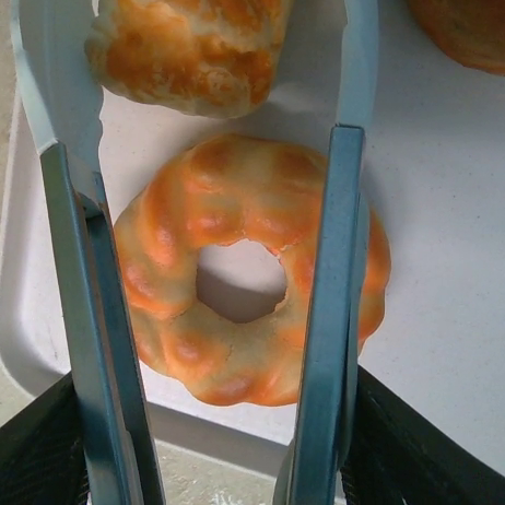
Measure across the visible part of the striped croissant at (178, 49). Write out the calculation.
Real size ≈ 5.8 cm
Opposite edges: (85, 49), (280, 49)
Apparent size = 280 - 85 = 195 px
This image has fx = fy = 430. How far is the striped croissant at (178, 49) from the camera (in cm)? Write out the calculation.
Depth = focal length · real size / apparent size = 430 · 5.8 / 195 = 12.8 cm
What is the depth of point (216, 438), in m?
0.197
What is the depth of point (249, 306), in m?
0.179
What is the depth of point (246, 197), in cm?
14.6
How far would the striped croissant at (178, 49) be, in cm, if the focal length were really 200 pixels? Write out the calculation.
Depth = focal length · real size / apparent size = 200 · 5.8 / 195 = 5.9 cm
